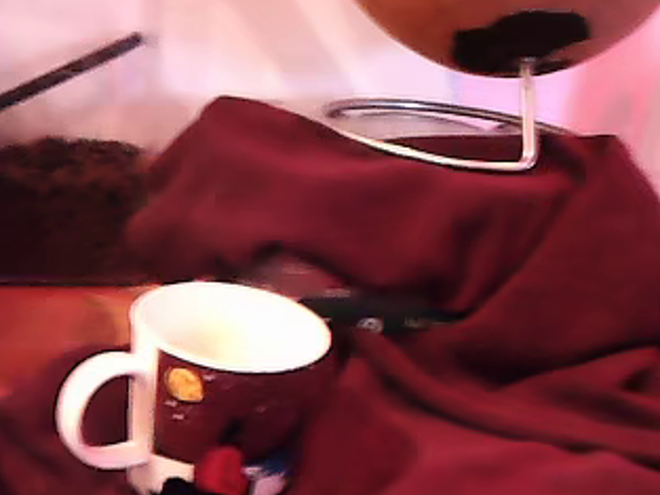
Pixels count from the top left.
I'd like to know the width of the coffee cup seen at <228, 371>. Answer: 7.7 cm
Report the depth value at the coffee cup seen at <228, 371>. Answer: 37.0 cm
